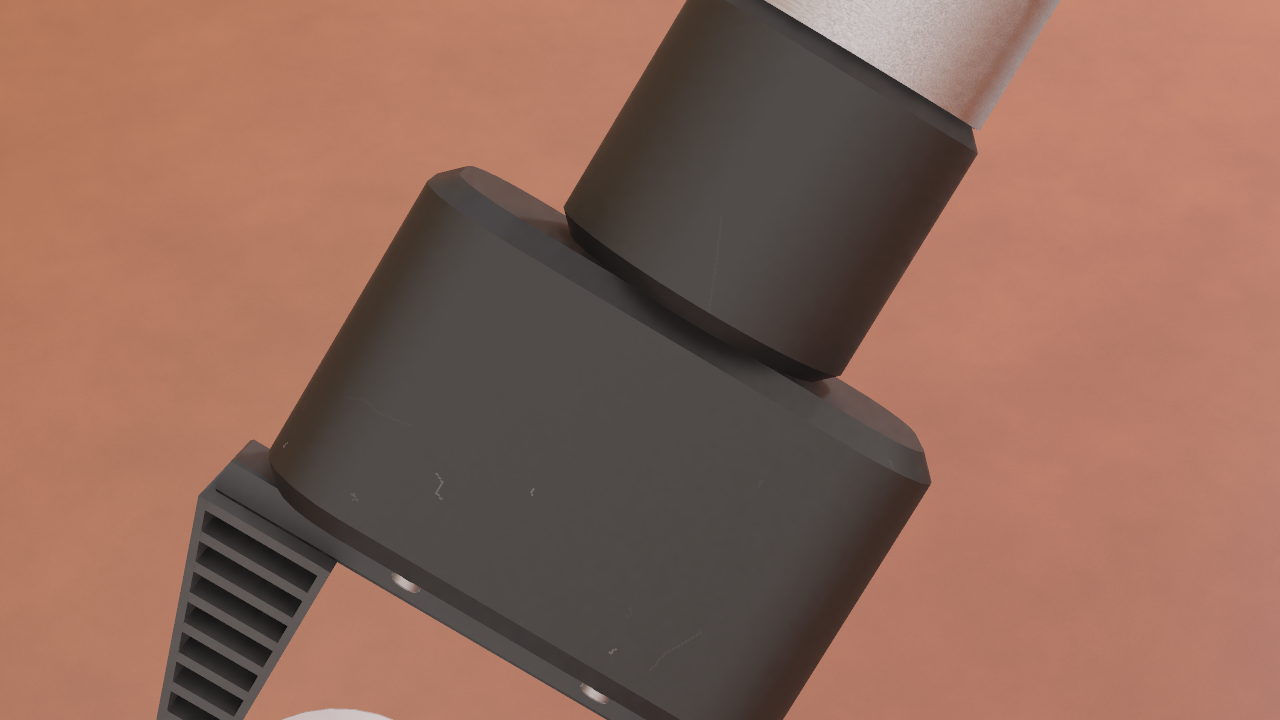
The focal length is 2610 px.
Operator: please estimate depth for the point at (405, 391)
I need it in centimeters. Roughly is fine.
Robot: 39 cm
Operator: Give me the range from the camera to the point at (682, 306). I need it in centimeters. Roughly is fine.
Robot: 39 cm
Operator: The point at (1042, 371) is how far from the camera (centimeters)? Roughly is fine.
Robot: 98 cm
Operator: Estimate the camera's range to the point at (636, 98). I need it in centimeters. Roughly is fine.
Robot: 40 cm
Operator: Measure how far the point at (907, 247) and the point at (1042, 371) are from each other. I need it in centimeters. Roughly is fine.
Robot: 59 cm
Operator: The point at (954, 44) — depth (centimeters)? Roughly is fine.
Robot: 39 cm
